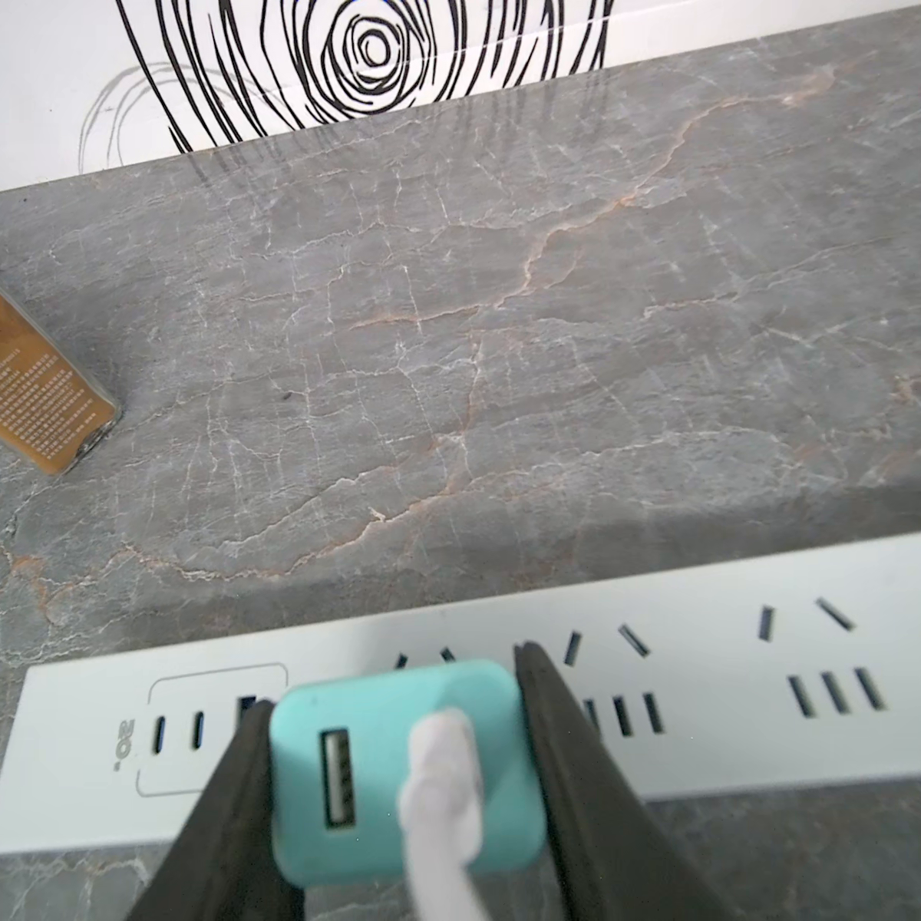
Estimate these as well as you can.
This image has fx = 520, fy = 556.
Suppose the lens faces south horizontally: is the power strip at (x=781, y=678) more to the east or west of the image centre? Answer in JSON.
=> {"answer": "west"}
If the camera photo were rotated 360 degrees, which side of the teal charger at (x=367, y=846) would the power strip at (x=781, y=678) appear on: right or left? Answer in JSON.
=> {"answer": "right"}
